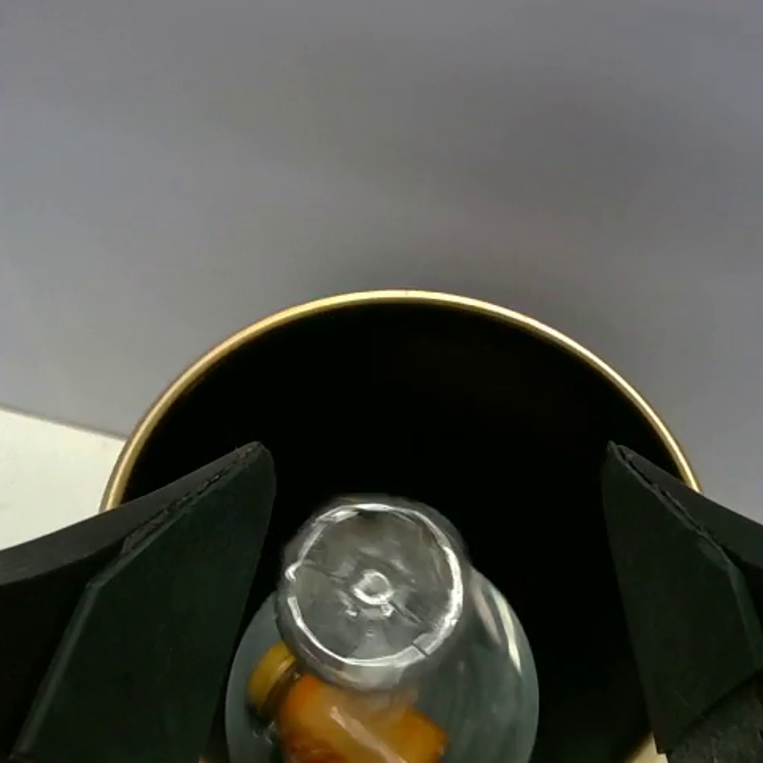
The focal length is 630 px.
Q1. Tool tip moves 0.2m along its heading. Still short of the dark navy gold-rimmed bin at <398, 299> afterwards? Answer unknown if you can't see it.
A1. No.

